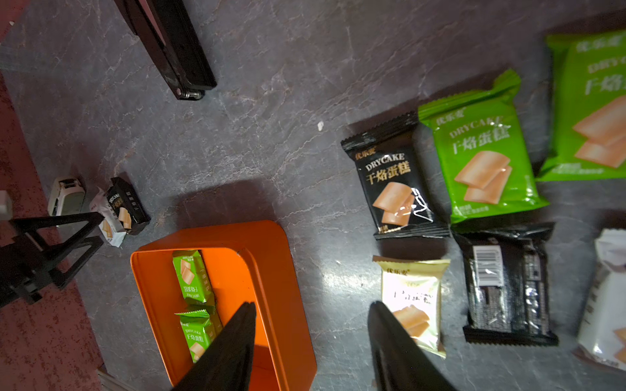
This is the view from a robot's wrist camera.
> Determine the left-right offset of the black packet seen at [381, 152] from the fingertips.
It comes to 51 mm right.
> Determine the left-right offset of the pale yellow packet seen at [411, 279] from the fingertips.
It comes to 79 mm right.
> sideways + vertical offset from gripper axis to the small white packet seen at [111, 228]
It's 319 mm left and 120 mm down.
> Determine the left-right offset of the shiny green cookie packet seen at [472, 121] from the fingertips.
It comes to 100 mm right.
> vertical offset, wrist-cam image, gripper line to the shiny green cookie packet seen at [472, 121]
Should be 64 mm up.
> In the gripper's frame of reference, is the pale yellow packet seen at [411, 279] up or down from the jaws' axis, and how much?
Move the gripper 45 mm down.
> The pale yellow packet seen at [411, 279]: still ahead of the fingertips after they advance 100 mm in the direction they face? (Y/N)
N.
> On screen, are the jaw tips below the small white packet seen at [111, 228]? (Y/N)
Y.
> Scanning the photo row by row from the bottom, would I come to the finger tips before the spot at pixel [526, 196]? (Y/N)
Y.
